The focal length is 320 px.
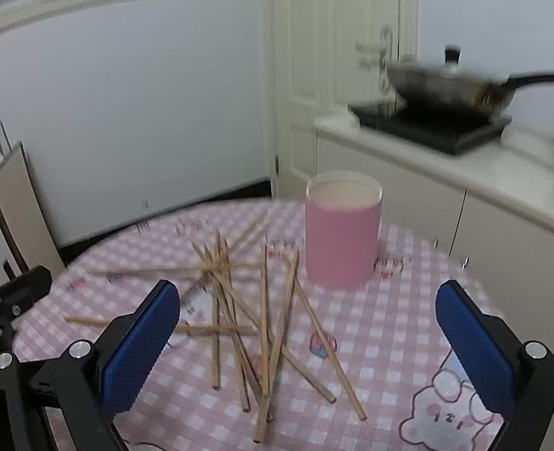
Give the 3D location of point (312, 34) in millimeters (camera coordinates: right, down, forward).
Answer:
(145, -859, 1250)

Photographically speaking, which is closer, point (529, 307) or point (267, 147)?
point (529, 307)

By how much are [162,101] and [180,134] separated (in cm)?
20.8

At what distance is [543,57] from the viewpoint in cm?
52.2

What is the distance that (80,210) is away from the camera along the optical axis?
146.5 centimetres

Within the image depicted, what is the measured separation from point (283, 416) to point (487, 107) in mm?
618

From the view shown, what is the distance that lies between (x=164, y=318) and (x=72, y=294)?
1.122ft

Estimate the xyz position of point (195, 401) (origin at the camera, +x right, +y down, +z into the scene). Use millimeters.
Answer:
(-73, 153, 240)

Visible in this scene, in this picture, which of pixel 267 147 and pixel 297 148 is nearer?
pixel 297 148

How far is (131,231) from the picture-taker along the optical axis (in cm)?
47.4

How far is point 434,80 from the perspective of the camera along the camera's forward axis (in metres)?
0.511

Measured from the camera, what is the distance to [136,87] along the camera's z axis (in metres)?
1.358

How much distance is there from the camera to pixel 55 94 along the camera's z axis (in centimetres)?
114.4

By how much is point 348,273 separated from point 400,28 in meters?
0.956

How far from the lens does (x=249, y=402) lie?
24.1 cm

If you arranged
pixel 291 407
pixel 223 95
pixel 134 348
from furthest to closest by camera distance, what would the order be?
pixel 223 95, pixel 291 407, pixel 134 348

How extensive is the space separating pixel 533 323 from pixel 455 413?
1.033 feet

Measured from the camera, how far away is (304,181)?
5.624ft

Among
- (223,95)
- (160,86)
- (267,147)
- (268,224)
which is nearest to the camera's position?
(268,224)

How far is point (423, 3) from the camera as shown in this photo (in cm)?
75.5

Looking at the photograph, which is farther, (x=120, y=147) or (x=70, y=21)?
(x=120, y=147)

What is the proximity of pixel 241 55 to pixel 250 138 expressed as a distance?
19.41 inches

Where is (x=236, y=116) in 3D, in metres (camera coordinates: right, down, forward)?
(-0.234, -0.607, 1.719)
